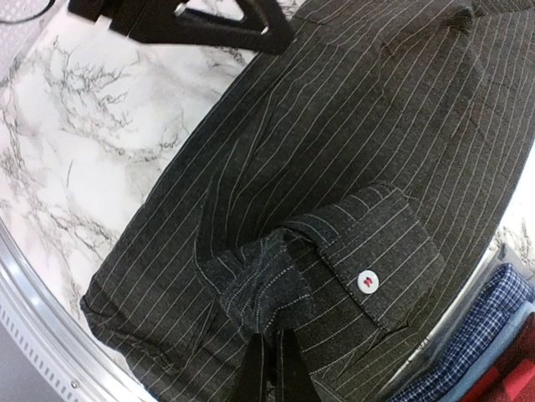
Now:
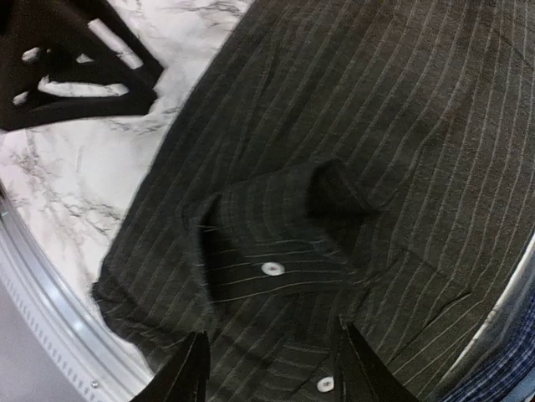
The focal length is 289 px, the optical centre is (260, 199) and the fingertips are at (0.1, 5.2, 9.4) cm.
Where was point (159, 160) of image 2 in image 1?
[156, 195]
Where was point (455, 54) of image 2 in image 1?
[426, 135]
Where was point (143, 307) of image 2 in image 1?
[132, 321]
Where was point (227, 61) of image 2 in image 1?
[229, 112]
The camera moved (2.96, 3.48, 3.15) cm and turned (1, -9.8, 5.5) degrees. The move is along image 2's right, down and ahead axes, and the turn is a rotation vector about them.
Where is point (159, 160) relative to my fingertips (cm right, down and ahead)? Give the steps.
Match in image 1: (156, 195)
Lens distortion: small
With the camera's turn undone = (156, 195) rotated by (-1, 9.8, -5.5) degrees = (209, 207)
Disparity in x = 209 − 159 = 50 px
Pixels from centre = 209 − 260 = -51 px
Depth = (focal length × move right − pixels from centre × move ahead) / disparity = (289 × 2.96 − (-51) × 3.15) / 50 = (855.44 − (-160.65)) / 50 = 1016.09 / 50 = 20.3 cm
Right of the camera ≈ -7.5 cm
Down from the camera ≈ -2.9 cm
From the fingertips = (right, down, depth) − fingertips = (-7.5, -2.9, 20.3) − (0.1, 5.2, 9.4) = (-7.6, -8.1, 10.9) cm
Between the fingers? no
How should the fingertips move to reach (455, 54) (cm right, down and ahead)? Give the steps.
Match in image 1: (426, 135)
Lens distortion: too large to triangulate
Depth by eye ≈ 14.6 cm
Right of the camera ≈ 13.1 cm
Down from the camera ≈ -9.7 cm
From the fingertips = (right, down, depth) − fingertips = (13.1, -9.7, 14.6) − (0.1, 5.2, 9.4) = (13.0, -14.9, 5.2) cm
Between the fingers? no
